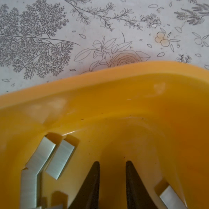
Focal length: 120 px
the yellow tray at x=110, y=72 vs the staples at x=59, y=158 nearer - The yellow tray.
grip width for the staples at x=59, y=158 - 0.012 m.
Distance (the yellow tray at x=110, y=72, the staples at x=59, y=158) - 0.085 m.
